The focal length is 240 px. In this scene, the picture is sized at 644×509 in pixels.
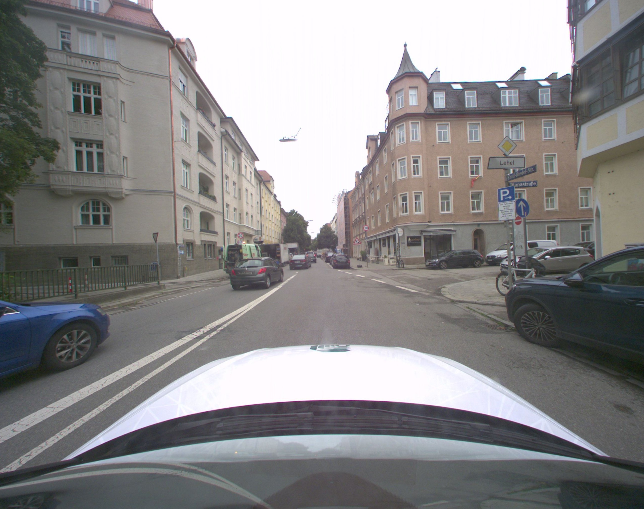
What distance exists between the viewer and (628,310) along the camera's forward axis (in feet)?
8.63

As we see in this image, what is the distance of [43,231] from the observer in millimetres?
16565

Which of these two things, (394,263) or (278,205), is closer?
(394,263)

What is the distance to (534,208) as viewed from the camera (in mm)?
22876

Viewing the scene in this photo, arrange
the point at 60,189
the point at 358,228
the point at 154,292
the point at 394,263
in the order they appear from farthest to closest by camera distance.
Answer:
the point at 358,228, the point at 394,263, the point at 60,189, the point at 154,292

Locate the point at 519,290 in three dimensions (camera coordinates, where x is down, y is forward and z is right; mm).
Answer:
(629, 4207, 3485)

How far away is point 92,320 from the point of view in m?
3.83

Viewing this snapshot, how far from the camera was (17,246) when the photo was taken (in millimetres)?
16113

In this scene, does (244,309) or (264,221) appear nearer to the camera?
(244,309)

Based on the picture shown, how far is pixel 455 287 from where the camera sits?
31.6 ft

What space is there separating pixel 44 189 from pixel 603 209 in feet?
94.6

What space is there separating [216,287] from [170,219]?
9.75 m

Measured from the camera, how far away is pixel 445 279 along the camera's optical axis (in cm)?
1236

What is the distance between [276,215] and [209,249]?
4319 centimetres

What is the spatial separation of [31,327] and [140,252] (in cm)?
1790

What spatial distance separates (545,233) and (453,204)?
30.8ft

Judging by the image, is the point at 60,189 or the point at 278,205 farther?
the point at 278,205

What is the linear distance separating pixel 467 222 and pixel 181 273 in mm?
25727

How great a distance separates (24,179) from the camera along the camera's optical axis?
8.23 meters

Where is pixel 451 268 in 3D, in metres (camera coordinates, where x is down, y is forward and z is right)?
(1.04, 17.60, 9.56)

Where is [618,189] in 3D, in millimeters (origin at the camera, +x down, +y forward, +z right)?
(-1877, 6868, 8648)

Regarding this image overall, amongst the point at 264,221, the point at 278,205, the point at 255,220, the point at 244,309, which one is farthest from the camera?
the point at 278,205

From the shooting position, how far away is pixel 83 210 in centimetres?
1768
